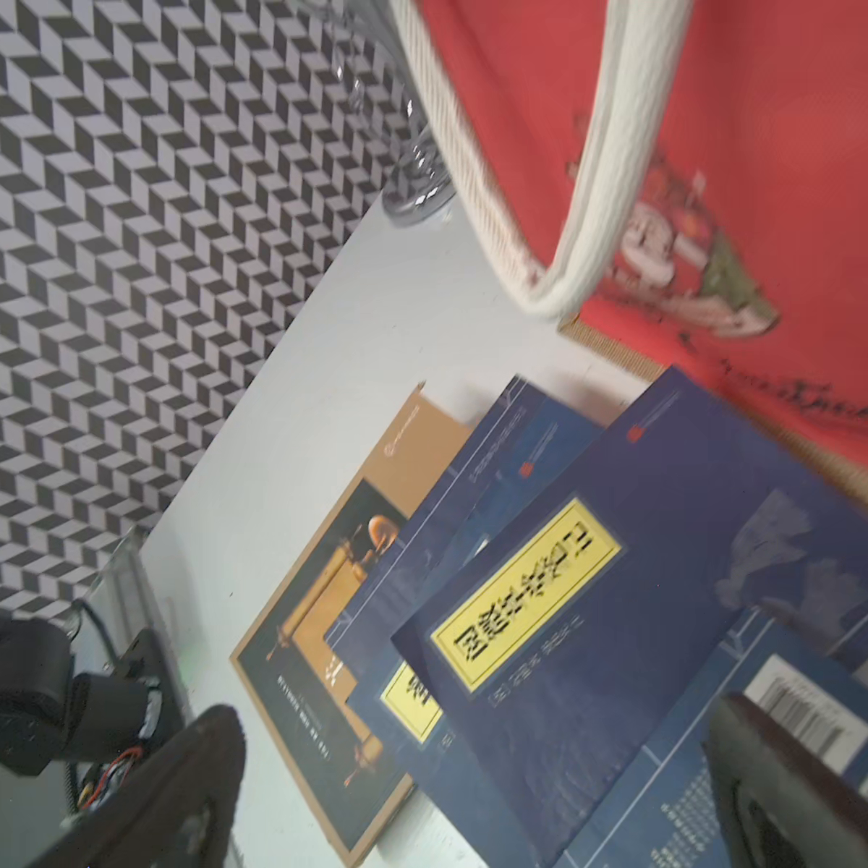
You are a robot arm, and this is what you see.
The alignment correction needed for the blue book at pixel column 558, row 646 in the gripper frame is 5.3 cm right and 7.1 cm down.
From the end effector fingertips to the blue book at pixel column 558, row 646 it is 12.2 cm.
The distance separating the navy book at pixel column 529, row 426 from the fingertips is 17.8 cm.
